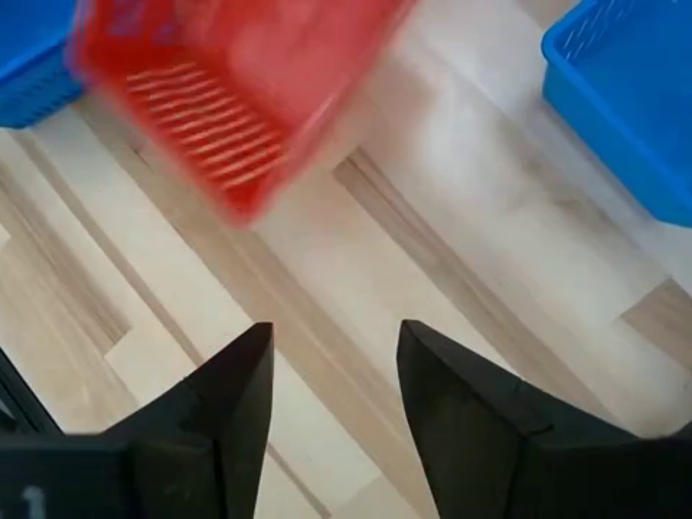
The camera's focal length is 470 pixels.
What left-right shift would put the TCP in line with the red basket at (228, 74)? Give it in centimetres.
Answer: Left: 4.9 cm
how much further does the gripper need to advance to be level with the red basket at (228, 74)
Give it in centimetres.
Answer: 19.4 cm
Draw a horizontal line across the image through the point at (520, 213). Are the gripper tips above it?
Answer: No
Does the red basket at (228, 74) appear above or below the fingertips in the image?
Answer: Above
